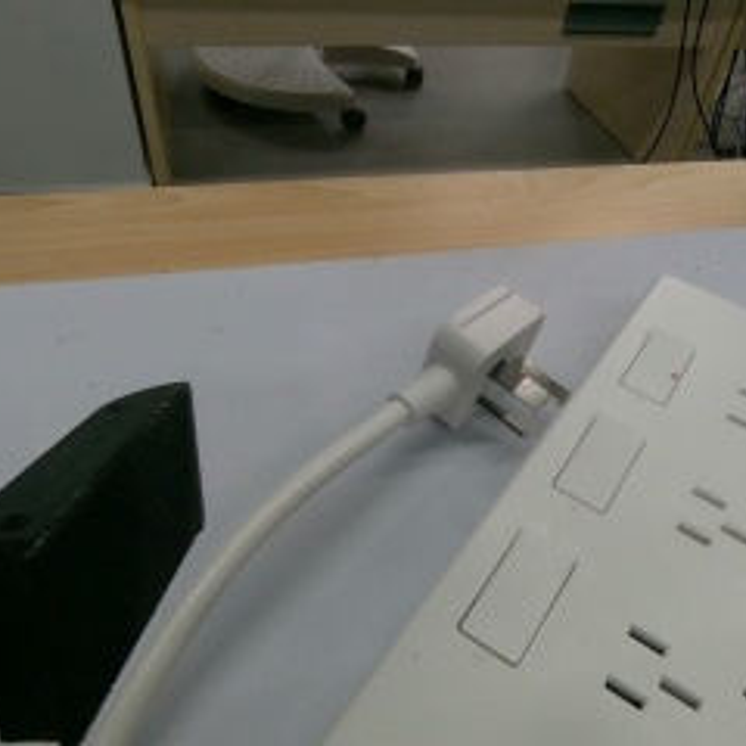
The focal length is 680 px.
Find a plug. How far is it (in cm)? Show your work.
Pixel: (486, 337)
Edge pixels: (465, 421), (537, 308)
Span in pixels = √((537 − 465)² + (421 − 308)²) = 134 px
Real span ≈ 3.9 cm
Distance from the camera = focal length × real span / span in pixels = 680 × 3.9 / 134 = 19.8 cm
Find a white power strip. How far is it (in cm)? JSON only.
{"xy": [626, 623], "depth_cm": 13.9}
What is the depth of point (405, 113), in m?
1.84
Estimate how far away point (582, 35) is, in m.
1.37
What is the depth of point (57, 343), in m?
0.21
